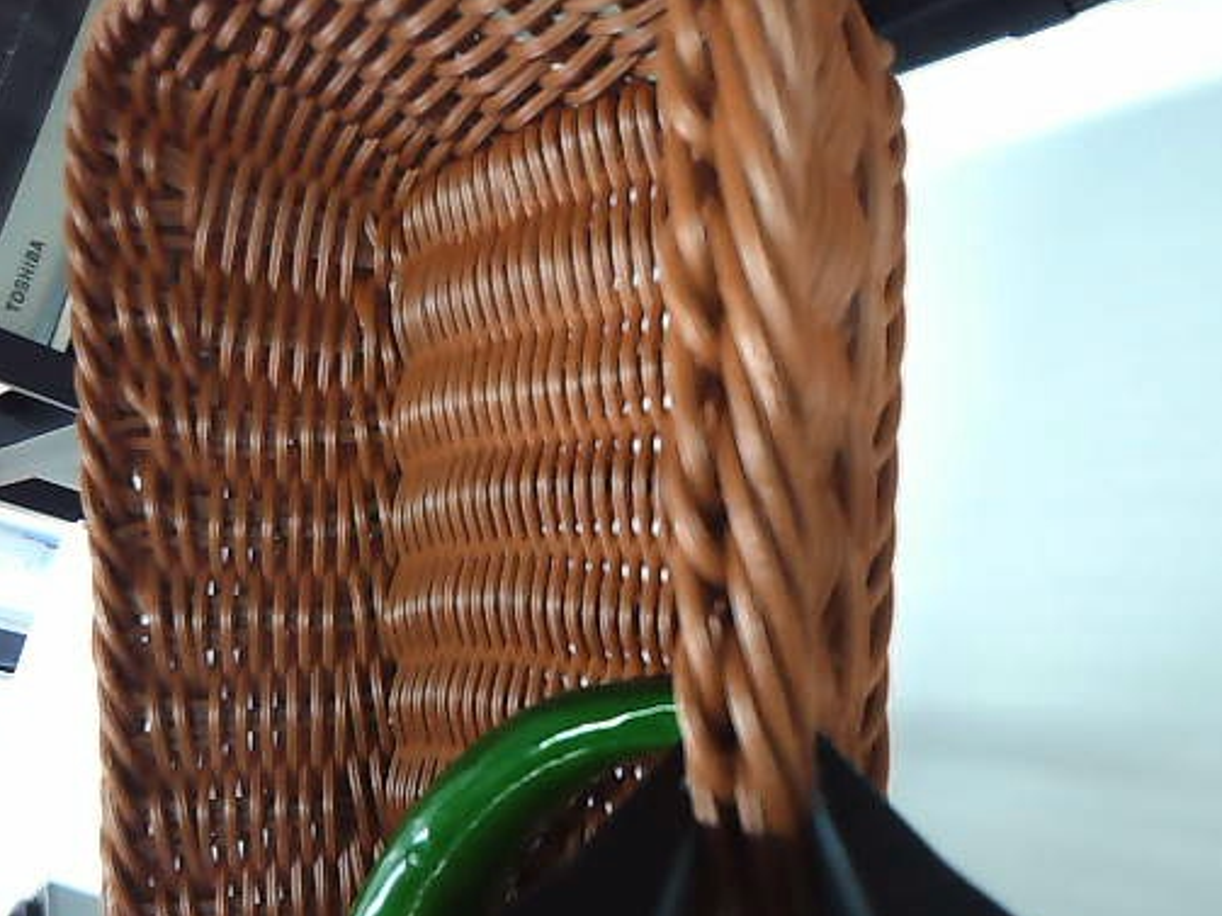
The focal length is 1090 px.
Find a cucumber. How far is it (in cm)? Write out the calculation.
Location: (482, 812)
Endpoints: (450, 768), (524, 852)
Apparent size = sqrt((524 - 450)**2 + (852 - 768)**2) = 112 px
Real size ~ 1.9 cm
Distance from the camera = focal length * real size / apparent size = 1090 * 1.9 / 112 = 18.5 cm
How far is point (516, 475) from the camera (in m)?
0.229
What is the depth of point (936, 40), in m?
0.434
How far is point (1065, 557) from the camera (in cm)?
33.7
